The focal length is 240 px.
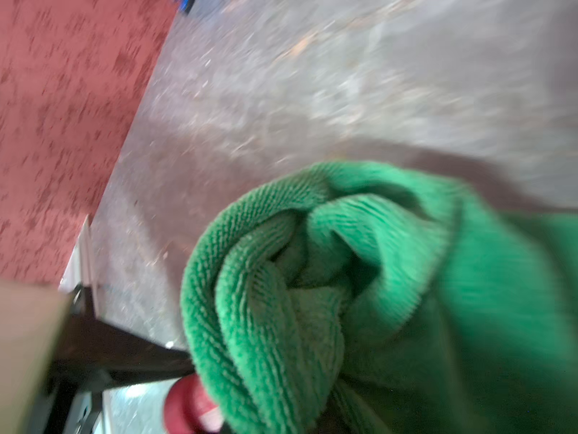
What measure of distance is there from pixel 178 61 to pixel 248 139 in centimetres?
26.4

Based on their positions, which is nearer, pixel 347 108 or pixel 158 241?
pixel 347 108

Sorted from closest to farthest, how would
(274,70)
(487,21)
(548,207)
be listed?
1. (548,207)
2. (487,21)
3. (274,70)

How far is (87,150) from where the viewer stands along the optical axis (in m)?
0.488

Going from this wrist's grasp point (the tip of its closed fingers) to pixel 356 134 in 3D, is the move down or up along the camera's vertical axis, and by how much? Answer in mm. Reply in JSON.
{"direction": "up", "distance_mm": 91}

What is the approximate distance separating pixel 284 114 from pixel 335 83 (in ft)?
0.136

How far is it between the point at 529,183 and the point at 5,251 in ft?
2.500

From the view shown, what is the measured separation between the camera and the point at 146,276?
26.1 centimetres

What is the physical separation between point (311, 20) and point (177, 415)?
0.248m

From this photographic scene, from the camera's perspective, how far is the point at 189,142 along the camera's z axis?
0.267m

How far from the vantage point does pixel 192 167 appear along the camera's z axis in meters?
0.250

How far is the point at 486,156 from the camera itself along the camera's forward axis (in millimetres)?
94

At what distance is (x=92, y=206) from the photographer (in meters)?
0.533

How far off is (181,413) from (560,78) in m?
0.205

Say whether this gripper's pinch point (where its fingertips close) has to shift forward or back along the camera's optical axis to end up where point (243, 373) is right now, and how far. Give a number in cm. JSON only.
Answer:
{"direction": "back", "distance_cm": 4.1}

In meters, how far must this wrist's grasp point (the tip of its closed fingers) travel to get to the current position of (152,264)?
0.218

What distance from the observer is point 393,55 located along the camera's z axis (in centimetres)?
12.9

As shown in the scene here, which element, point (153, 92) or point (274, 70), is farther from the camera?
point (153, 92)

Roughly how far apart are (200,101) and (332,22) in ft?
0.562

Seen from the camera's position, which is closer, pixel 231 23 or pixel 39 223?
pixel 231 23

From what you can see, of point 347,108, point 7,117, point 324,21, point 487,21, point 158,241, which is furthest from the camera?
point 7,117

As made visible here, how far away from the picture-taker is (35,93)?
412 millimetres

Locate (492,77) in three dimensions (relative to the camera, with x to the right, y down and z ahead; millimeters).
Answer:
(81, -52, 98)

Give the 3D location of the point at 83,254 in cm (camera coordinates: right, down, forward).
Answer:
(-40.1, 6.7, 46.8)

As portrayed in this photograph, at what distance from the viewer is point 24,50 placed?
0.384m

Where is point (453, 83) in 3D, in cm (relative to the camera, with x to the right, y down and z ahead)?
(7.2, -5.5, 10.7)

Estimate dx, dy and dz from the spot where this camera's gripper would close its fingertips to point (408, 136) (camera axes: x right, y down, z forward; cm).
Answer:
(5.7, -8.5, 1.9)
